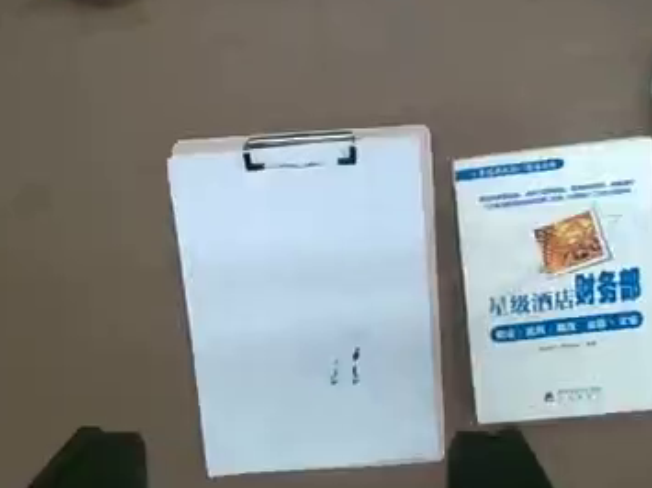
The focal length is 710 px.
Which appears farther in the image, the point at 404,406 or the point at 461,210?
the point at 404,406

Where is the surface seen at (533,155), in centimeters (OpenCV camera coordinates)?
(17.4, -7.5, 58.8)

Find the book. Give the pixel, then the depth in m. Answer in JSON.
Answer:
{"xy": [561, 279], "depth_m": 0.609}

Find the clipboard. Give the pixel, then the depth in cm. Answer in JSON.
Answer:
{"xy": [302, 298], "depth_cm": 63.1}

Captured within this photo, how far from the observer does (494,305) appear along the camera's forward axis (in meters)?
0.618

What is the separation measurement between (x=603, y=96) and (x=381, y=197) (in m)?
0.207

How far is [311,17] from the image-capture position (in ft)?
1.936

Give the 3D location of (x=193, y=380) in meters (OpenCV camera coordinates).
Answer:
(-0.120, 0.124, 0.656)

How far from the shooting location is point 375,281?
0.624m

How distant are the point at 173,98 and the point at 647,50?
0.404 meters

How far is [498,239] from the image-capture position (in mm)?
605

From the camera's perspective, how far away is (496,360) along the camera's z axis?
62.9cm

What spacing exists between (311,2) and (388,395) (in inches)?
13.80

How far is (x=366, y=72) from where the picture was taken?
597 mm

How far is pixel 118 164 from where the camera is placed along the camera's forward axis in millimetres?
622

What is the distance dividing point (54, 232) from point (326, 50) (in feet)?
0.946

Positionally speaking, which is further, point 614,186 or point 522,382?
point 522,382

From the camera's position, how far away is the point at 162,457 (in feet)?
2.206

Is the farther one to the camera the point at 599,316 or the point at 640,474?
the point at 640,474
